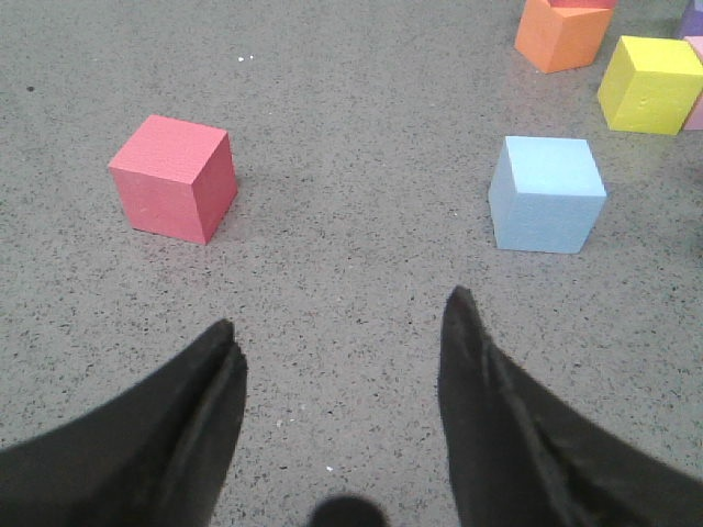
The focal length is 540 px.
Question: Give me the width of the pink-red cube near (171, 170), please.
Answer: 9.6 cm

